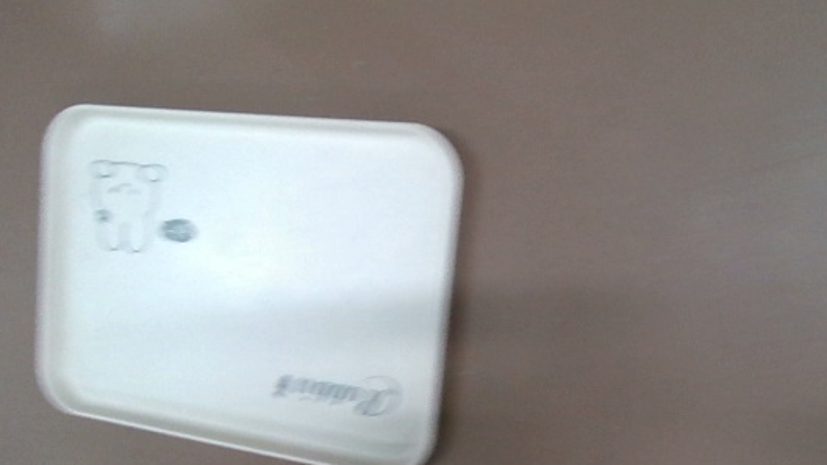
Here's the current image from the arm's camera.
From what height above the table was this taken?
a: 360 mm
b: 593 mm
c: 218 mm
a
